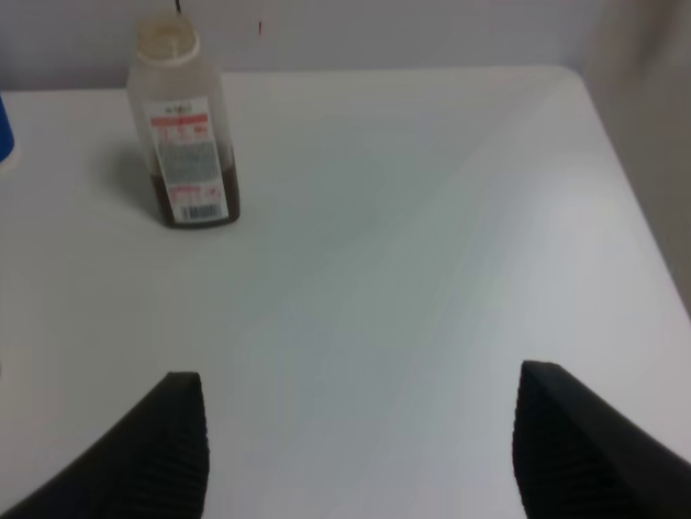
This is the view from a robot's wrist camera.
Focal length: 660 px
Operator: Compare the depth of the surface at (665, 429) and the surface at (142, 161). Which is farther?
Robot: The surface at (142, 161)
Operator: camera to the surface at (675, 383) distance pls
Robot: 436 millimetres
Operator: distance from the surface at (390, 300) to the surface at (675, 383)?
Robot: 194 millimetres
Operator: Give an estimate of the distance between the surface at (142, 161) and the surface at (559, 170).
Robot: 363 millimetres
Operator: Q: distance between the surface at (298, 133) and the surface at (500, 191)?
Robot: 190 millimetres
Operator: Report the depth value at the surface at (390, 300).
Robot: 481 millimetres
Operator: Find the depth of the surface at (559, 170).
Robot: 576 millimetres
